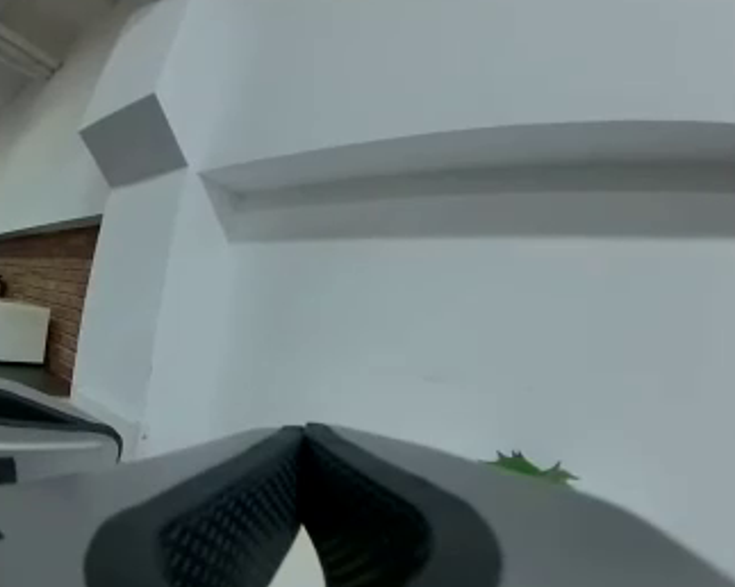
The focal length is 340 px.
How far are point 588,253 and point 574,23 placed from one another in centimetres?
47.4

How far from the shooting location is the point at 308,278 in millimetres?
836

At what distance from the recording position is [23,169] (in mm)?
1556

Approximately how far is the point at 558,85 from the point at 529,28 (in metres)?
0.163

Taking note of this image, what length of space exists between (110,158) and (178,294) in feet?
1.823

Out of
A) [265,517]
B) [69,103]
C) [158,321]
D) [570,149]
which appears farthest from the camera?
[69,103]

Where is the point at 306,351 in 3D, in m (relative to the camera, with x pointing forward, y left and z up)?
(0.808, 0.143, -0.140)

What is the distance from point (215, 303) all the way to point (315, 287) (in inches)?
12.14

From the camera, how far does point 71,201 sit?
1172 mm

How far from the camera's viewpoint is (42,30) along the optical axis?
6.094ft

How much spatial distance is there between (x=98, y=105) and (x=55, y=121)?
4.819 feet

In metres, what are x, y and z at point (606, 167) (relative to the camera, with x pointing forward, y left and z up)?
(0.653, -0.517, 0.250)

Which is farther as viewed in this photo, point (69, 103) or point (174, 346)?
point (69, 103)

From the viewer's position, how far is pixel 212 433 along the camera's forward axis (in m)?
0.854

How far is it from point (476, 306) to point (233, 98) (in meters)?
0.836

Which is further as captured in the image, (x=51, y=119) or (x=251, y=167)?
(x=51, y=119)

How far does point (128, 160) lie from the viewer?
83.8 centimetres

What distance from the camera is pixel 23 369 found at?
3.566ft

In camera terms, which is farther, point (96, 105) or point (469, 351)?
point (96, 105)

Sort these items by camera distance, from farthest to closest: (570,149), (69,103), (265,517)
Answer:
(69,103) > (570,149) > (265,517)

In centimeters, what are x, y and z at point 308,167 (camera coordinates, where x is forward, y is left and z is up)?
(79.4, 13.9, 30.9)

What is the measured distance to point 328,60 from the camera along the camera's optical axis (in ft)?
2.414

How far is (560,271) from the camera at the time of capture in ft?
2.167
